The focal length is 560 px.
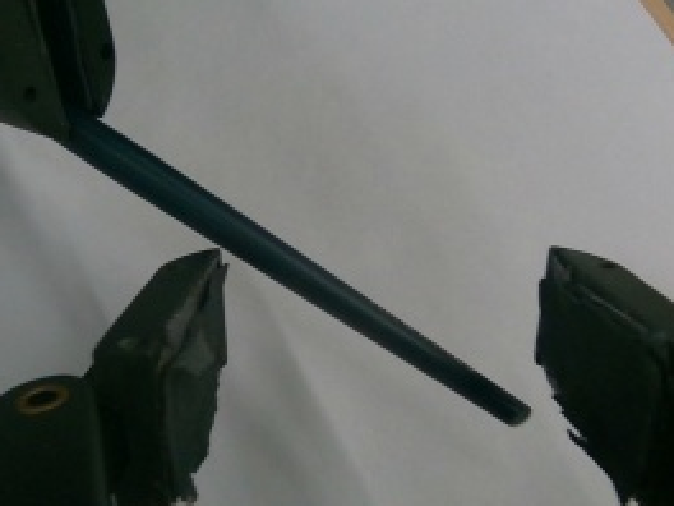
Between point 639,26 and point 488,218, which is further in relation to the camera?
point 639,26

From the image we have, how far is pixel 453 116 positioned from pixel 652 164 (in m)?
0.121

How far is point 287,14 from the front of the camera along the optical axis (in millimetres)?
205

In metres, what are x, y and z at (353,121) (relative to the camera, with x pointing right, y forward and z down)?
(0.006, 0.194, -0.046)

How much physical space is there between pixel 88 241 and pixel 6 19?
67 millimetres

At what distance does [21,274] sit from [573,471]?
163 mm

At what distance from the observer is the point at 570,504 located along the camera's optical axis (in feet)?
0.532

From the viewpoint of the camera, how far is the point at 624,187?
252mm

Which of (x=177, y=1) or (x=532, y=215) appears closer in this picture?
(x=177, y=1)

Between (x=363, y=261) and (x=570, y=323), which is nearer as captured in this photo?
(x=570, y=323)

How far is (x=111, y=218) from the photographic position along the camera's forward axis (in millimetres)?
141

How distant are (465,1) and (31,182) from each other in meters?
0.213

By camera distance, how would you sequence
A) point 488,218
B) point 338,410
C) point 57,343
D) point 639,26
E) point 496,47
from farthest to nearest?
point 639,26 > point 496,47 > point 488,218 > point 338,410 > point 57,343

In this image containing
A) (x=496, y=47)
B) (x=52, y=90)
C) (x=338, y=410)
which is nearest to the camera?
(x=52, y=90)

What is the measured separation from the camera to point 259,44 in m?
0.191

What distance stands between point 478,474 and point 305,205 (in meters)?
0.092

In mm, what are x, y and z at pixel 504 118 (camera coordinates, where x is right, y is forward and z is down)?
(70, 235, -56)

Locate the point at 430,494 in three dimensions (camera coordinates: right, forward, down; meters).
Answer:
(0.025, 0.145, 0.064)

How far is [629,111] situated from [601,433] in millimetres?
253

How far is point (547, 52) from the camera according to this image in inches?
10.88

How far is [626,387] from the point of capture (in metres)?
0.076

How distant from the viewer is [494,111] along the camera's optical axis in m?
0.234

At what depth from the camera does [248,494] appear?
0.126 metres
